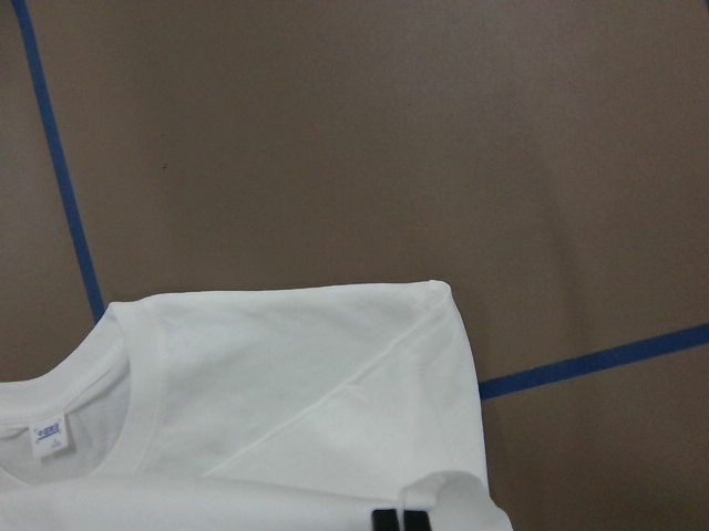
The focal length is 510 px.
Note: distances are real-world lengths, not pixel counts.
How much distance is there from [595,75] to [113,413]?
350 millimetres

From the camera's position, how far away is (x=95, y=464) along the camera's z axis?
331 mm

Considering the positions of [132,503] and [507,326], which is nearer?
[132,503]

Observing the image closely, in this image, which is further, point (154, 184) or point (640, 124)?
point (154, 184)

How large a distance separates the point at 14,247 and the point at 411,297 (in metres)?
0.28

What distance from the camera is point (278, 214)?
311 millimetres

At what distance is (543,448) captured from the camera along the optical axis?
27.6cm

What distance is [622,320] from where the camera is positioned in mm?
268

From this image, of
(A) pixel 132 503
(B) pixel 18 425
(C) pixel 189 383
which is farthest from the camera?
(B) pixel 18 425

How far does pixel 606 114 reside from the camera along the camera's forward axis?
0.27 metres

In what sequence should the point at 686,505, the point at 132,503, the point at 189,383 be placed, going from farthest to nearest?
the point at 189,383 → the point at 686,505 → the point at 132,503

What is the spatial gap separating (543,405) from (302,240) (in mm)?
164

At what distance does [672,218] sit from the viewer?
0.26m

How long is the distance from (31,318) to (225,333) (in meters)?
0.14

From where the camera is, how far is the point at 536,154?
0.917 feet

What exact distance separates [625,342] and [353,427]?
0.15 m

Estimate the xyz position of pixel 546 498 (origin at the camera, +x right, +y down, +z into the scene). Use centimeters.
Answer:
(10.3, 12.6, 27.5)

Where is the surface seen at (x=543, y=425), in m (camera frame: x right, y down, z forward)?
(0.101, 0.087, 0.276)

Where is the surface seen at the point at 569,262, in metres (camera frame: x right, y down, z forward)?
(0.115, -0.001, 0.275)

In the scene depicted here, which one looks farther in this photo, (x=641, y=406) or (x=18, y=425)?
(x=18, y=425)

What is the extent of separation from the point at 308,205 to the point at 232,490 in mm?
161

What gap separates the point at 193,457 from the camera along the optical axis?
316mm

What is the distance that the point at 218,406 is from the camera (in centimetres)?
31.3
